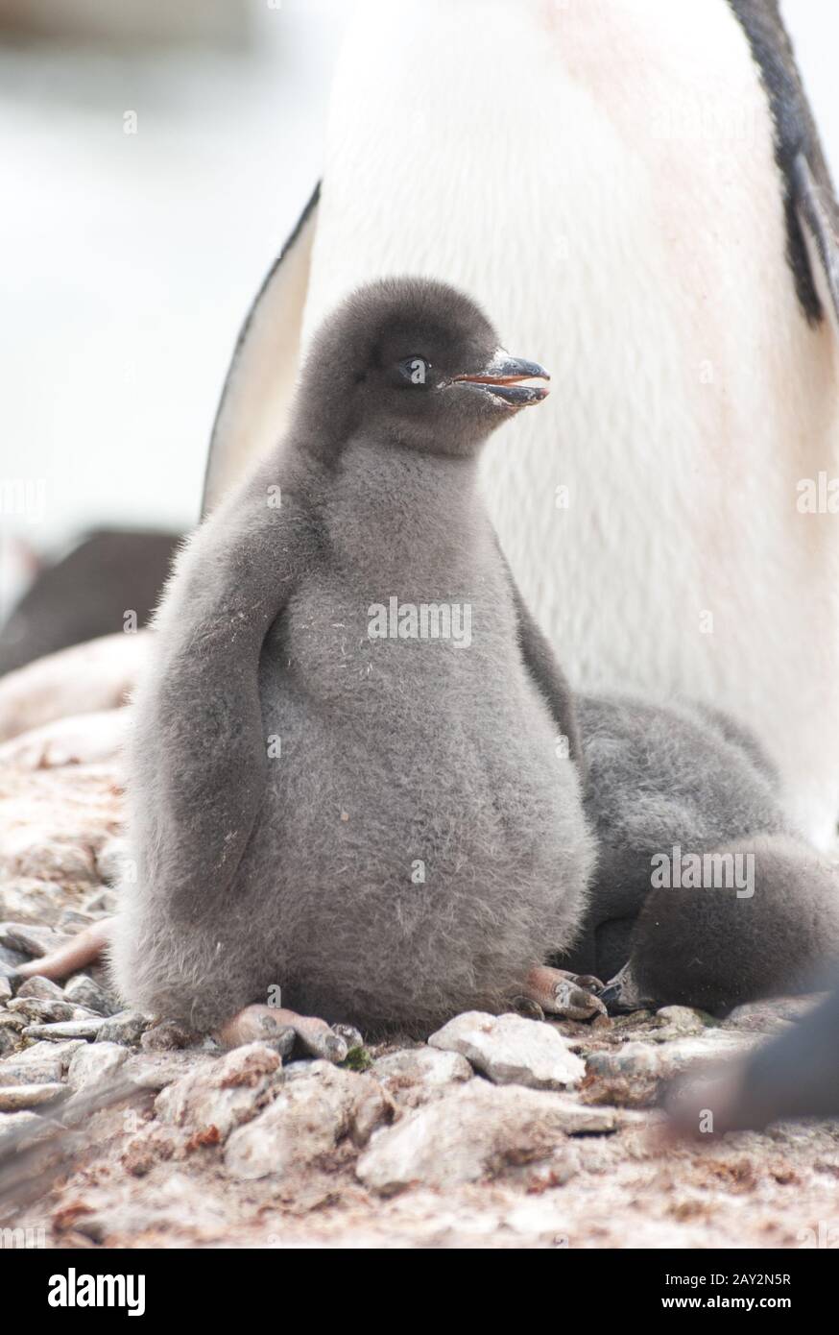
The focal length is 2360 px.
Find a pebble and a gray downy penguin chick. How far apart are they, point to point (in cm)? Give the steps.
Pebble: at (473, 1135), depth ≈ 86.6 cm
Gray downy penguin chick: at (358, 712), depth ≈ 96.9 cm
Difference in the image plane ≈ 15.9 cm
Depth difference = 96.9 - 86.6 = 10.3 cm
Total distance = sqrt(difference in the image plane^2 + depth difference^2) = sqrt(15.9^2 + 10.3^2) = 18.9 cm
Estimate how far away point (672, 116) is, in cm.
132.1
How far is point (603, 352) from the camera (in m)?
1.309
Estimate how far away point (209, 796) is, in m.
0.930
